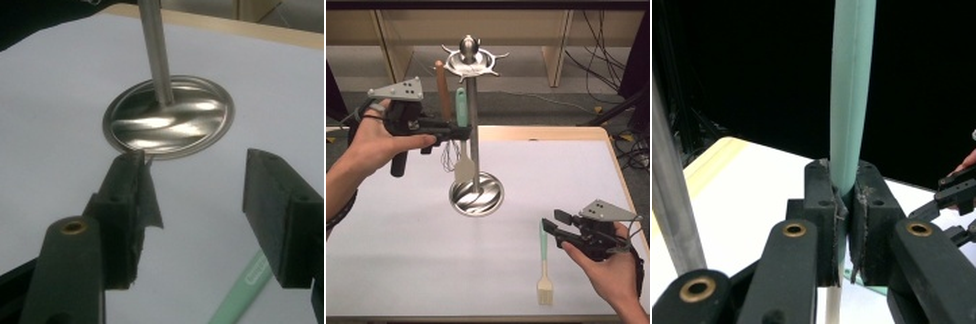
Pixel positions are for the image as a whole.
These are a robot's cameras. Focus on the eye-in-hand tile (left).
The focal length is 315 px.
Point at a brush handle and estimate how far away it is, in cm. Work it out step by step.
Pixel: (240, 295)
Edge pixels: (232, 287), (251, 301)
Apparent span = sqrt((251 - 232)^2 + (301 - 287)^2) = 24 px
Physical span: about 1.5 cm
Depth = focal length * physical span / apparent span = 315 * 1.5 / 24 = 19.7 cm
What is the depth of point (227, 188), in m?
0.271
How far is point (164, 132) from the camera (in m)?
0.326
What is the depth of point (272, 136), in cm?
30.6
